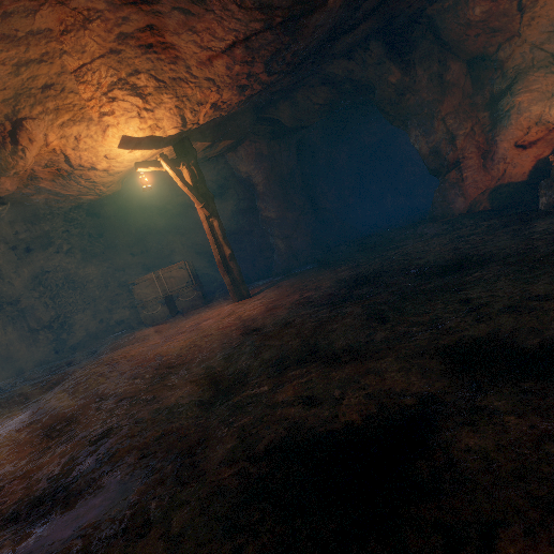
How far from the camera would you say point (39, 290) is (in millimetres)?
13490

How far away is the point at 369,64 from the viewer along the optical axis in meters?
9.02

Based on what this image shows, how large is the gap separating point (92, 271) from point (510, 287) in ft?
51.6

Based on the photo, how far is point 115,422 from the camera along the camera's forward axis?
11.9 ft

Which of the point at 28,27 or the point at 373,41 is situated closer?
the point at 28,27

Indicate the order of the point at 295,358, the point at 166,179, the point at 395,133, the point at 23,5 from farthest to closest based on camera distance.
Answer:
the point at 395,133 > the point at 166,179 > the point at 23,5 > the point at 295,358

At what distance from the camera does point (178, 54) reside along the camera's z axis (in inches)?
255

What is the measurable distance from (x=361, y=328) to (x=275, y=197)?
9.93m

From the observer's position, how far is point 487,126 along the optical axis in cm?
908

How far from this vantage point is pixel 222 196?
570 inches

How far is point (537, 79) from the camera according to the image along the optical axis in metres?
8.05

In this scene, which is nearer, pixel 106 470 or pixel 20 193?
pixel 106 470

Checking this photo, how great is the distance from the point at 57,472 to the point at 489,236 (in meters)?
6.81

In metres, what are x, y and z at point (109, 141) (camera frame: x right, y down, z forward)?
(-3.93, -3.17, 8.12)

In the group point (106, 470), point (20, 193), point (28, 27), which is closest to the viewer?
point (106, 470)

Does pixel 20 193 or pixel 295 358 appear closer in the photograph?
pixel 295 358

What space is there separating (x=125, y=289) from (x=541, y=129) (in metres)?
15.1

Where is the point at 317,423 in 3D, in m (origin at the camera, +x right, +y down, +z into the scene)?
(0.28, 0.99, 2.30)

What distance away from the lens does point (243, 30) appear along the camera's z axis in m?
5.74

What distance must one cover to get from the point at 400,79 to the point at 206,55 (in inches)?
212

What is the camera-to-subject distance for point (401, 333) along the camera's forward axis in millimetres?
3226

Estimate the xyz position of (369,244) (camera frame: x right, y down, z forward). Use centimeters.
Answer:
(307, -106, 1140)

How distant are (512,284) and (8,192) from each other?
1038 centimetres
